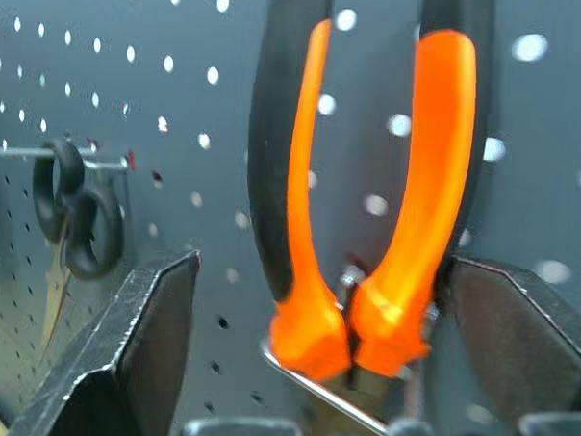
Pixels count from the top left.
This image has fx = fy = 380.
Measured point to point, the dark-grey perforated metal pegboard at (x=162, y=48) and the surface at (x=309, y=297) are 4.7 inches apart.
Measured point to point, the surface at (x=285, y=39) and the surface at (x=313, y=267) are 2.2 inches apart.
Measured point to point, the surface at (x=87, y=352) and the surface at (x=130, y=100) are 5.5 inches apart.
Measured point to point, the surface at (x=267, y=237) and the surface at (x=199, y=12) are 3.9 inches apart.
In camera coordinates, the dark-grey perforated metal pegboard at (x=162, y=48) has a depth of 6.1 inches.
The depth of the surface at (x=130, y=100) is 6.7 inches.
